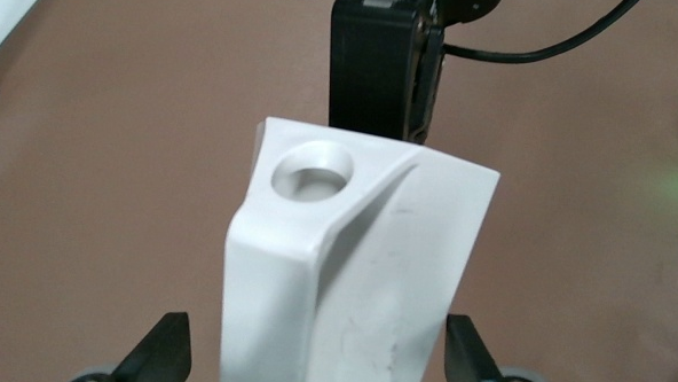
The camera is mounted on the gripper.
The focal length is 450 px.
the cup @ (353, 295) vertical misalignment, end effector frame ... up by 0.9 inches
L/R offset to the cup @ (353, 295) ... right by 0.5 inches
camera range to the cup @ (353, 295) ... 5.8 inches
